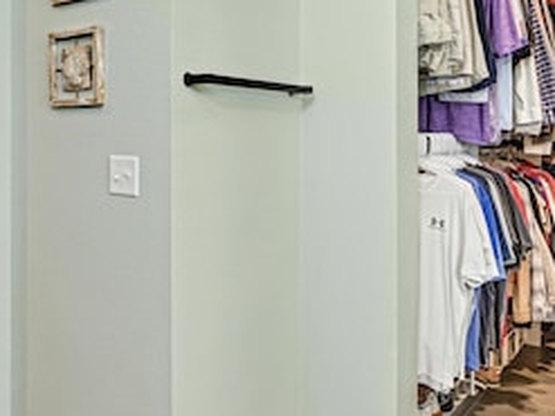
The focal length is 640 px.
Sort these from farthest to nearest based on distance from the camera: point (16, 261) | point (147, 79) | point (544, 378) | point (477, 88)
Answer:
point (544, 378) → point (477, 88) → point (16, 261) → point (147, 79)

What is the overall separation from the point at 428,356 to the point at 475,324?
8.3 inches

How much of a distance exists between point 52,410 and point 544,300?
219 cm

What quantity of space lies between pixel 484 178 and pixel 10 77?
6.27ft

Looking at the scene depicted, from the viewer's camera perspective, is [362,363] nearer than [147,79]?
No

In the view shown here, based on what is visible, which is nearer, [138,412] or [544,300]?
[138,412]

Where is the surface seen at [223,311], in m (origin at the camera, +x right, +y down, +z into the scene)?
(-0.18, 0.31, 2.01)

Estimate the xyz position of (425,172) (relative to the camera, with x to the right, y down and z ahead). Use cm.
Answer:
(57, -16, 280)

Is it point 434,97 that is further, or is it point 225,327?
point 434,97

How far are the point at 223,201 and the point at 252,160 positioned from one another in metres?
0.20

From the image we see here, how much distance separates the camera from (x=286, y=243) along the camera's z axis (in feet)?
7.62

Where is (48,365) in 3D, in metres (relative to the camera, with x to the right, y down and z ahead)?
(-0.78, 0.54, 2.10)

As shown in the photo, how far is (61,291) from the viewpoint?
205 cm

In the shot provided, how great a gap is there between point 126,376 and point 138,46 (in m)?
0.98

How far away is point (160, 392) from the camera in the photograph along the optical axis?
184 centimetres

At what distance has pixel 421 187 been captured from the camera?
8.83 feet

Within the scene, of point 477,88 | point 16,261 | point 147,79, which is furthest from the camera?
point 477,88

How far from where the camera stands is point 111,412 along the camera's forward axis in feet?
6.40

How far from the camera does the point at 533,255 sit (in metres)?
3.13

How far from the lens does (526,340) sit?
434 cm

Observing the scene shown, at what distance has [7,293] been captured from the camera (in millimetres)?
2180

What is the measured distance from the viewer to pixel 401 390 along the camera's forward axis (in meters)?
2.32
